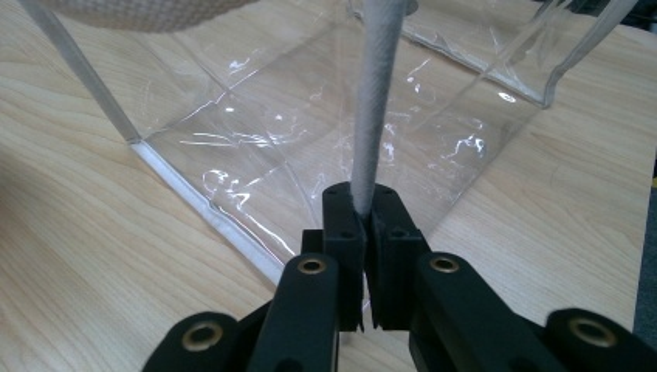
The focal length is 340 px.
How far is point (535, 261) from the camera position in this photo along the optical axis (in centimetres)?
19.8

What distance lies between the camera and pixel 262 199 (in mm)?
221

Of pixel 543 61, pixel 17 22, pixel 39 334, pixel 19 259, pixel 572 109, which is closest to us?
pixel 39 334

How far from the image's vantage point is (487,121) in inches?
10.20

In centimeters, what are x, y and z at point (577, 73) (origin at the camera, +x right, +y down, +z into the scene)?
(21.6, -9.7, 29.0)

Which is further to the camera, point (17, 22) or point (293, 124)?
point (17, 22)

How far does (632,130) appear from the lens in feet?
0.833

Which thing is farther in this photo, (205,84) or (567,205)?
(205,84)

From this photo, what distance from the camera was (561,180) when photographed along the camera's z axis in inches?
9.04

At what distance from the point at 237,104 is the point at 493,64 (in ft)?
0.737

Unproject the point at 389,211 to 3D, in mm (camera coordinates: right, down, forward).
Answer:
(17, 7, 91)

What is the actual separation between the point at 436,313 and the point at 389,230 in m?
0.024

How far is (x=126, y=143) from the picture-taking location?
24.8 centimetres

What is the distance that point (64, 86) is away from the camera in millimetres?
283

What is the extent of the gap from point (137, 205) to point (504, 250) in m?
0.233

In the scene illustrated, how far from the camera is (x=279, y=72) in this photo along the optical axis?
11.48 inches

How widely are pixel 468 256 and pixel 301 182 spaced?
115mm
